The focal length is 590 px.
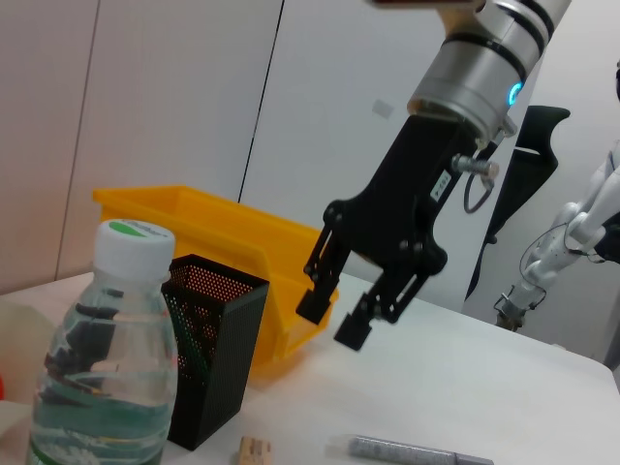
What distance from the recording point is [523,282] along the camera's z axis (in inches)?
77.64

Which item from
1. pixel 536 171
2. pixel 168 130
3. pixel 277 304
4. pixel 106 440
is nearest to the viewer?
pixel 106 440

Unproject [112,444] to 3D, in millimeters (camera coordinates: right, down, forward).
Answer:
(-77, 85, 240)

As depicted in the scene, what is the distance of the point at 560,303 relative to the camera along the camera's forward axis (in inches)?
93.20

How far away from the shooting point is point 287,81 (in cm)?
93.3

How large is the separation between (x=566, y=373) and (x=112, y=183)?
0.589 metres

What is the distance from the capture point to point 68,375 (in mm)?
237

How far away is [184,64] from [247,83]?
0.174m

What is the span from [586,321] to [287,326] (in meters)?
2.169

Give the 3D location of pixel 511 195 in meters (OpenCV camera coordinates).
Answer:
(0.777, -0.149, 2.216)

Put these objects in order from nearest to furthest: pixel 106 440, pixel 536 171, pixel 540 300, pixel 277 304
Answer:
pixel 106 440 < pixel 277 304 < pixel 540 300 < pixel 536 171

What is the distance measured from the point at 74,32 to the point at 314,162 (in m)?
0.458

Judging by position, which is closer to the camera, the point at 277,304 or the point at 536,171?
the point at 277,304

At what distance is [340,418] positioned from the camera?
0.495 m

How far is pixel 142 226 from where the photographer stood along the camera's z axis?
0.823 feet

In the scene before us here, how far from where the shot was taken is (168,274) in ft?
0.823

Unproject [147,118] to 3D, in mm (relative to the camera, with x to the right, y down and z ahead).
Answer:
(-183, -137, 695)

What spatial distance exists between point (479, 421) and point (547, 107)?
2.005m

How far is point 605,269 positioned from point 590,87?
2.337 feet

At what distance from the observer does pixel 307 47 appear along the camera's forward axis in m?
0.916

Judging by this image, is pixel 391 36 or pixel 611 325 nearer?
pixel 391 36

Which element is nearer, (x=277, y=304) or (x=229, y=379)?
(x=229, y=379)

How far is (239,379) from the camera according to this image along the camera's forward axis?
44.5cm
